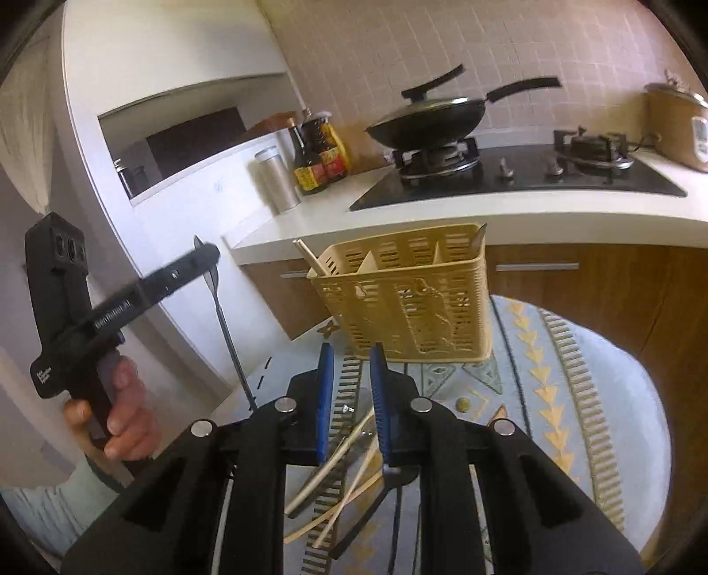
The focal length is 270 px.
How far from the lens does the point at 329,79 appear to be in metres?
0.798

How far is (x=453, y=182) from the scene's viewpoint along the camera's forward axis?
19.22 inches

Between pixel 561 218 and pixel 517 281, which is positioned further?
pixel 517 281

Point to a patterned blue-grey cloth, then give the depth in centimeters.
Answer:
[575, 380], 21.0 centimeters

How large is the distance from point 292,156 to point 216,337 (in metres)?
0.643

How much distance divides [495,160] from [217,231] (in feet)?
2.400

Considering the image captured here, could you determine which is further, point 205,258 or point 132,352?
point 132,352

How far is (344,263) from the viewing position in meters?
0.351

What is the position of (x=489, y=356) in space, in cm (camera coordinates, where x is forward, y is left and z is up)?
(29.0, -16.4, -8.1)

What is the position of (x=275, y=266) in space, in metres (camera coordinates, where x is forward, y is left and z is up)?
(0.651, 0.189, 0.055)

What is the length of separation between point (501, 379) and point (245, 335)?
0.665 metres

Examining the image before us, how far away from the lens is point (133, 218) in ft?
1.452

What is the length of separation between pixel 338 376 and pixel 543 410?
265mm

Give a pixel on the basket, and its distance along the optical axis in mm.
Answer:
[411, 301], 266 mm

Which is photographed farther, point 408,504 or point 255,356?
point 255,356

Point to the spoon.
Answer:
[219,305]

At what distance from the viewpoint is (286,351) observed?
44.5 centimetres

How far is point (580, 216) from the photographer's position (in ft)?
0.875

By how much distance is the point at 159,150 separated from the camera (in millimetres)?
744

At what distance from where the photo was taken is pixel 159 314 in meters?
0.575
